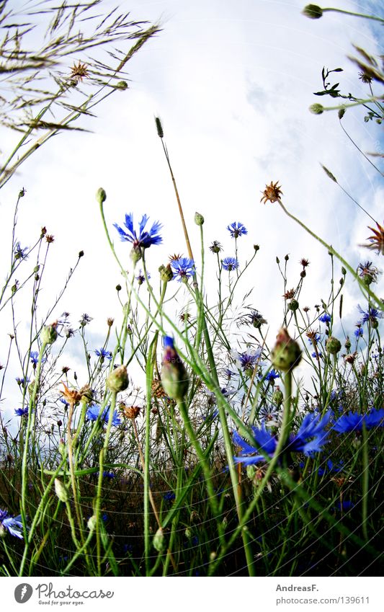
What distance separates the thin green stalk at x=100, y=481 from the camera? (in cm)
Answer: 20.2cm.
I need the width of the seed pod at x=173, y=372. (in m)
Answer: 0.009m.
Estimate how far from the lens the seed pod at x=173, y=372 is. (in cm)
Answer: 15.9cm.
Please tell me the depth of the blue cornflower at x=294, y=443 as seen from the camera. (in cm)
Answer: 16.0cm.
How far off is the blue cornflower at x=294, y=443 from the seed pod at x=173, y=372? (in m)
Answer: 0.047m.
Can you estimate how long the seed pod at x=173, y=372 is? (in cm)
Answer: 2.2cm.
